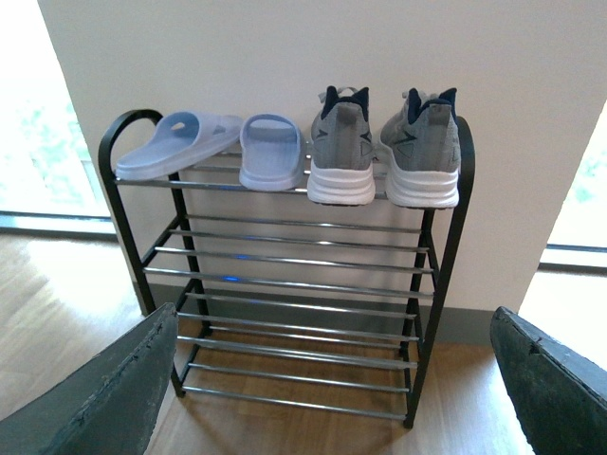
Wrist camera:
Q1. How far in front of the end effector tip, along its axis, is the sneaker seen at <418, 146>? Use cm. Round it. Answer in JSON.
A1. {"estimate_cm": 32}

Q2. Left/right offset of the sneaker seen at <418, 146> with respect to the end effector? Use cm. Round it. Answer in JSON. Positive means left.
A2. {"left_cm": -12}

